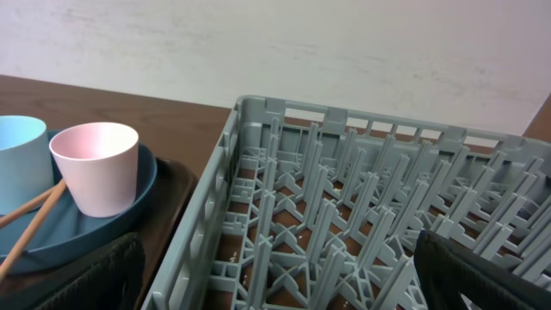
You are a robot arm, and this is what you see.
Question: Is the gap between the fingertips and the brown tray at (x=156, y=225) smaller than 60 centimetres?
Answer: yes

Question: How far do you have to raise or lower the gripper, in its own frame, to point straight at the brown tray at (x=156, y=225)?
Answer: down 128 millimetres

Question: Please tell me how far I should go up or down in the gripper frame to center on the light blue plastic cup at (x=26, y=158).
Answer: down 41 millimetres

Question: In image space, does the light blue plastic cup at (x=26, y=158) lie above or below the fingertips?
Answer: above

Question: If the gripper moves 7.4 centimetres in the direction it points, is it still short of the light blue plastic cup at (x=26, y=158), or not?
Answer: yes

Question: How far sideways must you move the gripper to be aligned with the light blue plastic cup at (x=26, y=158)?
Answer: left 233 millimetres

